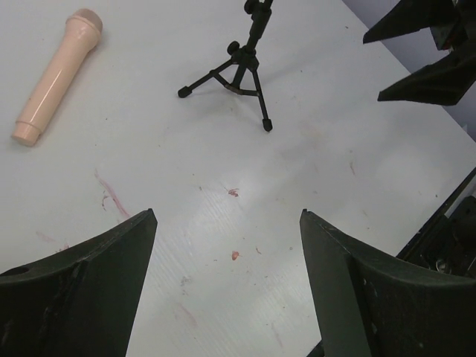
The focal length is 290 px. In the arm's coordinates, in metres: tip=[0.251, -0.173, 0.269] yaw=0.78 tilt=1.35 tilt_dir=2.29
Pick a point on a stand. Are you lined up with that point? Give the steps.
Stand: pixel (243, 56)
Spot straight below the gripper: (181, 283)
Offset right in the picture ~ 0.054 m
Offset up in the picture ~ 0.306 m
Picture right, in the arm's axes = (cos(yaw), sin(yaw)) = (cos(0.78), sin(0.78)) = (0.711, 0.703)
Picture up, in the arm's axes = (-sin(yaw), cos(yaw)) = (-0.703, 0.711)
Move = offset right * picture right + offset up * picture up = 0.054 * (0.711, 0.703) + 0.306 * (-0.703, 0.711) = (-0.177, 0.256) m
Target = tip + move = (0.251, -0.173) + (-0.177, 0.256) = (0.074, 0.083) m
Length of the move = sqrt((-0.177)**2 + 0.256**2) = 0.311 m
Lined up (within 0.02 m)? 0.311 >= 0.02, so no
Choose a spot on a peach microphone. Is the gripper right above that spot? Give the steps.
Peach microphone: pixel (83, 31)
Spot straight below the gripper: (181, 283)
Offset right in the picture ~ -0.179 m
Offset up in the picture ~ 0.341 m
Picture right, in the arm's axes = (cos(yaw), sin(yaw)) = (cos(0.78), sin(0.78)) = (0.711, 0.703)
Picture up, in the arm's axes = (-sin(yaw), cos(yaw)) = (-0.703, 0.711)
Move = offset right * picture right + offset up * picture up = -0.179 * (0.711, 0.703) + 0.341 * (-0.703, 0.711) = (-0.367, 0.117) m
Target = tip + move = (0.251, -0.173) + (-0.367, 0.117) = (-0.116, -0.056) m
Length of the move = sqrt((-0.367)**2 + 0.117**2) = 0.385 m
Lined up (within 0.02 m)? 0.385 >= 0.02, so no
